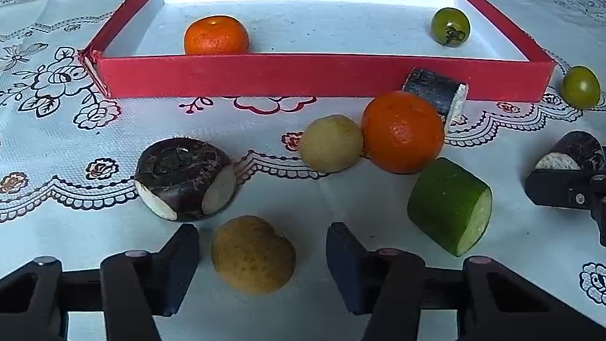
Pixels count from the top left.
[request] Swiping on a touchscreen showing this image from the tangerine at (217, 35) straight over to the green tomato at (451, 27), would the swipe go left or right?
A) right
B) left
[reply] A)
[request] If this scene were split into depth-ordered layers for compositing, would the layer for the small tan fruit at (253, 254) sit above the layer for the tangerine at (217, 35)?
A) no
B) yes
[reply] B)
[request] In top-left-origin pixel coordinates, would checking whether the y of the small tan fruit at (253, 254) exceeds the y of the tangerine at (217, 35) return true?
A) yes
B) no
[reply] A)
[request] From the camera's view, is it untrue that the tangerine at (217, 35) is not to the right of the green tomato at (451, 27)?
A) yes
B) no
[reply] B)
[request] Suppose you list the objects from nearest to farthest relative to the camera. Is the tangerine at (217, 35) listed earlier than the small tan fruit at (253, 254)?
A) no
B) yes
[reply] A)
